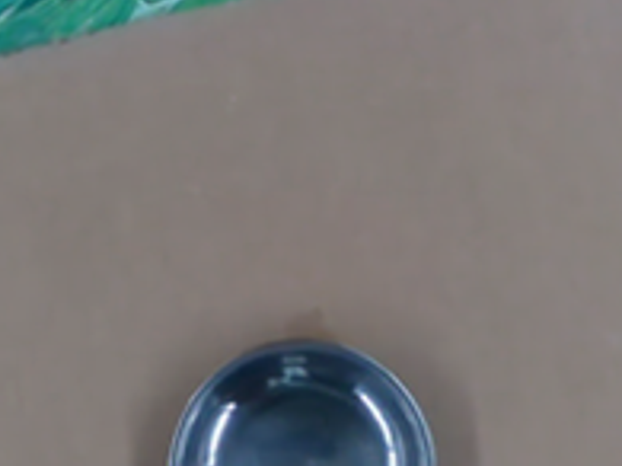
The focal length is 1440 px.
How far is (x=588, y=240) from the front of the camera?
1.455 ft

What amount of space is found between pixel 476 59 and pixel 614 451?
12.7cm

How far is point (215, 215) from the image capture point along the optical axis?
0.443 meters

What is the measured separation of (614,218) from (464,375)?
66 mm

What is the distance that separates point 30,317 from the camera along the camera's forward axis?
0.440 meters

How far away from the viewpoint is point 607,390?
44.1cm

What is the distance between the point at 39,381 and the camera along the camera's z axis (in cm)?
43.9

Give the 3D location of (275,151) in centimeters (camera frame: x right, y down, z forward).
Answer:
(-1.1, -2.5, 44.4)

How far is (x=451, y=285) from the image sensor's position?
44.2cm

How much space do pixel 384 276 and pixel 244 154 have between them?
0.057 m

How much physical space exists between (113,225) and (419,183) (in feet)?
0.312

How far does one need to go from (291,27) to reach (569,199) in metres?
0.100

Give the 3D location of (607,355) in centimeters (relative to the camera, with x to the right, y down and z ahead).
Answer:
(9.0, 3.7, 44.1)

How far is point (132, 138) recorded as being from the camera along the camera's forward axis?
17.49 inches

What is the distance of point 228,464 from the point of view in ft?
1.389

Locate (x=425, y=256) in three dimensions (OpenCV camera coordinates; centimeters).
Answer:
(3.5, 0.7, 44.3)

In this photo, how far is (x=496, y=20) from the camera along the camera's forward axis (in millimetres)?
447

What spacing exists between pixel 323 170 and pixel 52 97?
3.42 inches
